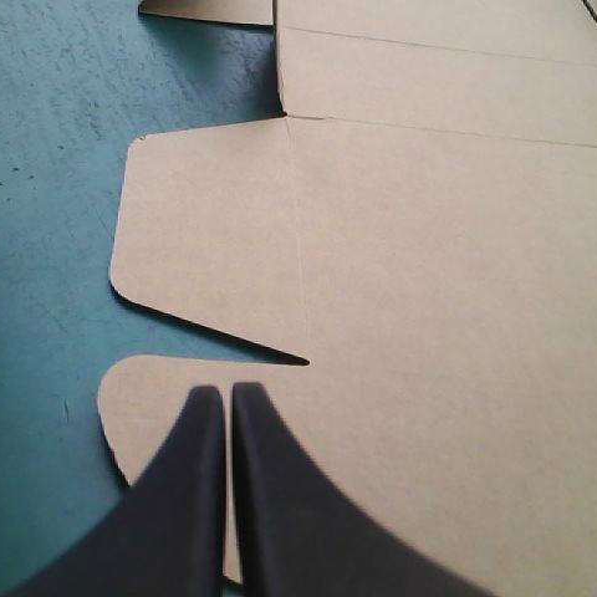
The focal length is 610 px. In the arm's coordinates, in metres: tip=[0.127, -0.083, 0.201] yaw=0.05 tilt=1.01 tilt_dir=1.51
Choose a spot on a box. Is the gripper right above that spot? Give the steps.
Box: at (425, 250)
Where the gripper would land: (171, 573)
Gap right in the picture ≈ 0.139 m
Gap up in the picture ≈ 0.165 m
Picture right, in the arm's axes = (cos(yaw), sin(yaw)) = (cos(0.05), sin(0.05)) = (0.999, 0.050)
Picture up, in the arm's axes = (-sin(yaw), cos(yaw)) = (-0.050, 0.999)
Move = gap right × picture right + gap up × picture up = 0.139 × (0.999, 0.050) + 0.165 × (-0.050, 0.999) = (0.131, 0.172) m
New position = tip + move = (0.127, -0.083) + (0.131, 0.172) = (0.258, 0.089) m
Length of the move = √(0.131² + 0.172²) = 0.216 m
Lined up (within 0.02 m)? 0.216 ≥ 0.02, so no
